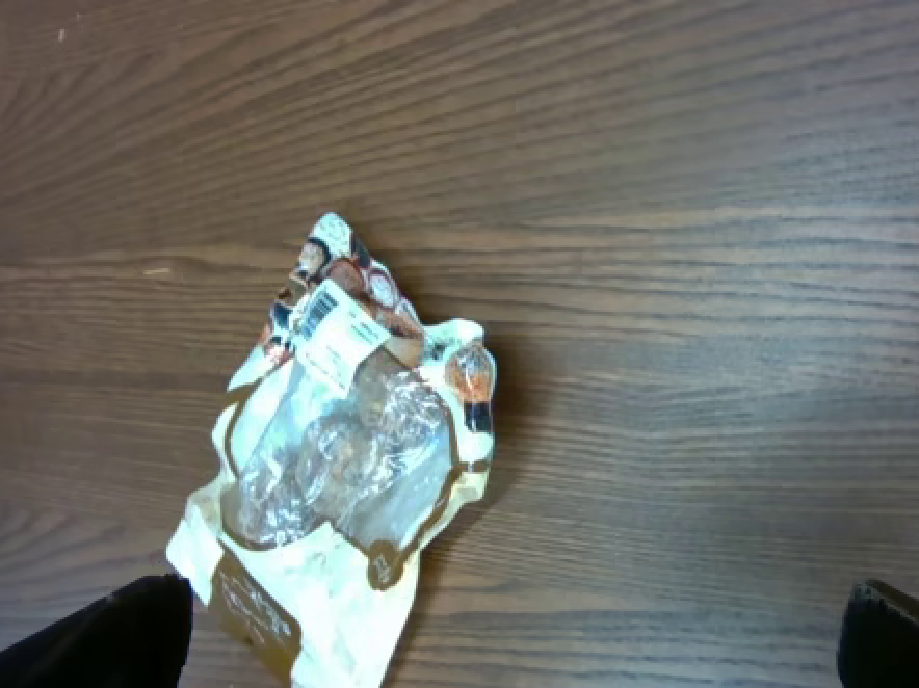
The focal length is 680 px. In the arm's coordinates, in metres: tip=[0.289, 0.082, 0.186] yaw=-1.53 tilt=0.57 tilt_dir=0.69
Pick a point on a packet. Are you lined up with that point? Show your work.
Packet: at (352, 435)
Where the gripper would land: (683, 464)
Error right in the image: about -0.141 m
Error up in the image: about 0.010 m
Image right, in the arm's axes = (cos(yaw), sin(yaw)) = (cos(-1.53), sin(-1.53)) = (0.041, -0.999)
Image up, in the arm's axes = (-sin(yaw), cos(yaw)) = (0.999, 0.041)
Move = error right * image right + error up * image up = -0.141 * (0.041, -0.999) + 0.010 * (0.999, 0.041) = (0.004, 0.141) m
Goal = tip + move = (0.289, 0.082) + (0.004, 0.141) = (0.293, 0.223) m
Length of the move = sqrt(0.004^2 + 0.141^2) = 0.141 m
Lined up (within 0.02 m)? 0.141 >= 0.02, so no
